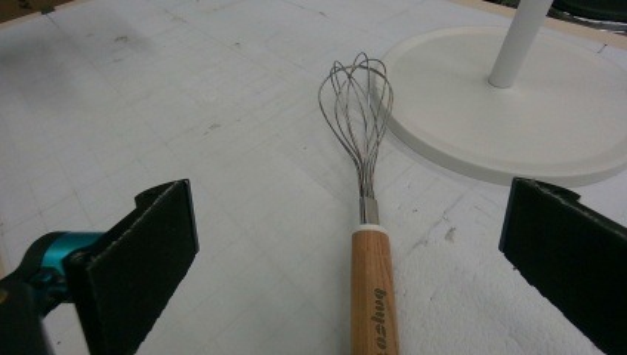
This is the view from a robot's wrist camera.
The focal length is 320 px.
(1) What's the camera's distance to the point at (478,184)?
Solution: About 0.211 m.
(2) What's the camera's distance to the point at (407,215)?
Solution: About 0.200 m.
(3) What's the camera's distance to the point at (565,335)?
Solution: About 0.149 m.
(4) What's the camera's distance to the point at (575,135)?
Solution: About 0.216 m.
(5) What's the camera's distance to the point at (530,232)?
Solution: About 0.083 m.
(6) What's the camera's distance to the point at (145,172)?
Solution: About 0.242 m.
